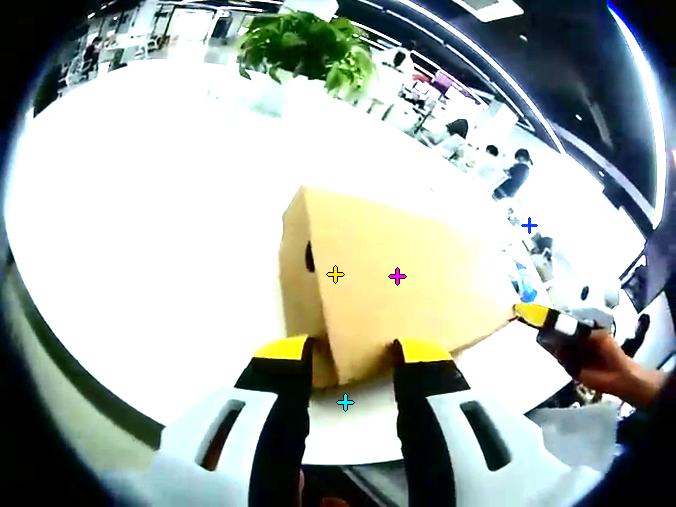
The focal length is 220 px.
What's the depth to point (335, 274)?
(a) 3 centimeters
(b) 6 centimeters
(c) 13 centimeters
(c)
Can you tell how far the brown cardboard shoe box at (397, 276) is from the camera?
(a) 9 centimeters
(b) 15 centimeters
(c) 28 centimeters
(b)
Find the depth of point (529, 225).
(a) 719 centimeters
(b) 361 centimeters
(b)
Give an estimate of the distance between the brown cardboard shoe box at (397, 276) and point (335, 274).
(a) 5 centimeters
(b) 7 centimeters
(a)
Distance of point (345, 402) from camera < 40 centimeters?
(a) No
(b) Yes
(b)
